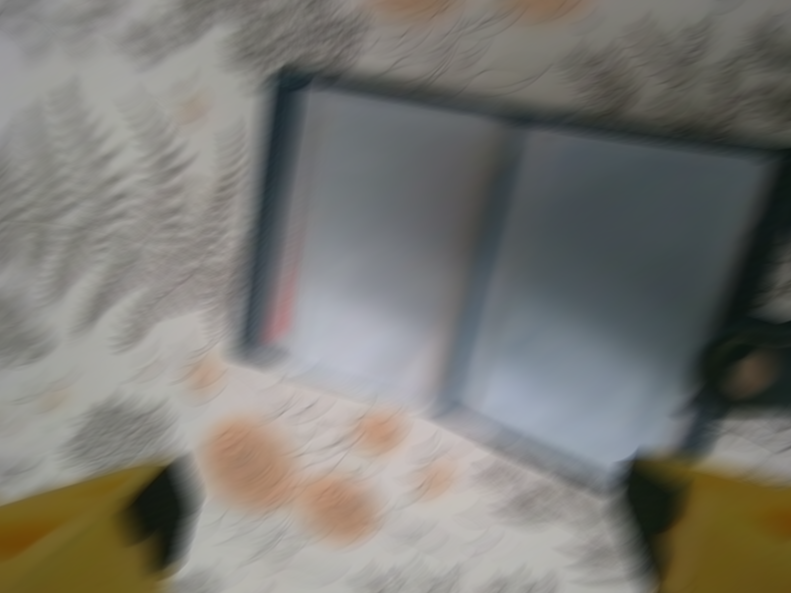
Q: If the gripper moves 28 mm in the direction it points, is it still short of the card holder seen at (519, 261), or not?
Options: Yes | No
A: Yes
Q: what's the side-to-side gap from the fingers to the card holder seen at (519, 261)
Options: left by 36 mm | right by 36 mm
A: right by 36 mm
